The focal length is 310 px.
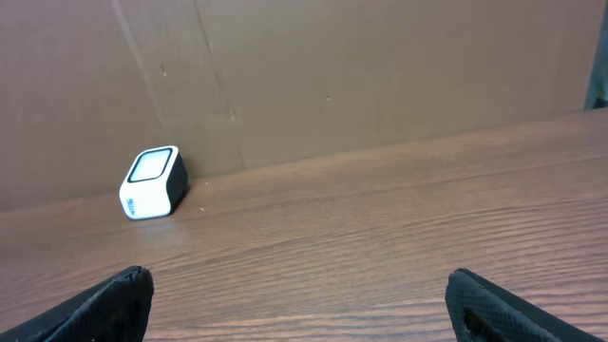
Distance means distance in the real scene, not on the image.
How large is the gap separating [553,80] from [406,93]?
0.861 feet

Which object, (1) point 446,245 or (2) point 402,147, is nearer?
(1) point 446,245

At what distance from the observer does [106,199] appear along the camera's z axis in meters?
0.667

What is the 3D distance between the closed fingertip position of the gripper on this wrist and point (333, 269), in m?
0.266

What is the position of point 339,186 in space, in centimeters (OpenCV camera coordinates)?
(6.3, 2.8, 50.9)

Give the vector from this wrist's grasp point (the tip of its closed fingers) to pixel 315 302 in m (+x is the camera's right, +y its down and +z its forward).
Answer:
(0.015, 0.100, 0.217)

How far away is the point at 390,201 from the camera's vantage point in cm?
44.0

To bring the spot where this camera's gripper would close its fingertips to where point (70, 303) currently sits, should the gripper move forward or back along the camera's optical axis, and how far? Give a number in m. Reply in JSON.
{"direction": "back", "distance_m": 0.027}

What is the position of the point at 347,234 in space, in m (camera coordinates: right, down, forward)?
(0.059, 0.083, 0.397)

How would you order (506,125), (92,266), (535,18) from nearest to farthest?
(92,266)
(535,18)
(506,125)

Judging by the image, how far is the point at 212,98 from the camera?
597 mm

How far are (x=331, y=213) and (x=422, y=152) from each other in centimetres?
22.9

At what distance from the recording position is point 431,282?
30.4 cm

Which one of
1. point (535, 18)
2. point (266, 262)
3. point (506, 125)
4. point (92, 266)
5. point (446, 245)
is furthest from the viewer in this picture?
point (506, 125)

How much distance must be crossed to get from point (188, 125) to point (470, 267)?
21.38 inches

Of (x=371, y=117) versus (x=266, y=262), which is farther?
(x=371, y=117)

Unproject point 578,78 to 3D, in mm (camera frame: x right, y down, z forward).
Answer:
(499, -165, 550)

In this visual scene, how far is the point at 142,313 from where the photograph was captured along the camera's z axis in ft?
0.298

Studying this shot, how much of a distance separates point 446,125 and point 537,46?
194 mm

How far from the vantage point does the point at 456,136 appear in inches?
23.21

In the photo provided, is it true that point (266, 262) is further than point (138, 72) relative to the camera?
No

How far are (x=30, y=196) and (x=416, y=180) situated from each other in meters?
0.856

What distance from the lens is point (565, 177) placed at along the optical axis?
0.410 meters

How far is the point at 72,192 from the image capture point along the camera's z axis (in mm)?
711

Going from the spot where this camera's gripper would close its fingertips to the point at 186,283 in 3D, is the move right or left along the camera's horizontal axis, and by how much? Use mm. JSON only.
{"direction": "left", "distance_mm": 140}

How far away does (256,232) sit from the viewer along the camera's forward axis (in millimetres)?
442

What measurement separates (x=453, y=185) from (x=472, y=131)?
20.7cm
